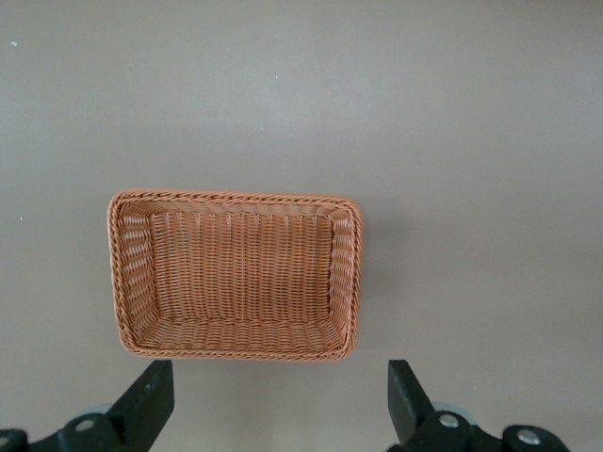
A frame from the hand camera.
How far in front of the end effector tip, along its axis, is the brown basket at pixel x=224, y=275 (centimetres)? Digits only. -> 39.7
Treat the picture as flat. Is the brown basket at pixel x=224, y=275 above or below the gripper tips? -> above
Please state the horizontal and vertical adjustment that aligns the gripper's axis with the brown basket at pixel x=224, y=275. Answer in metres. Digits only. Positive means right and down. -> [-0.113, 0.043]
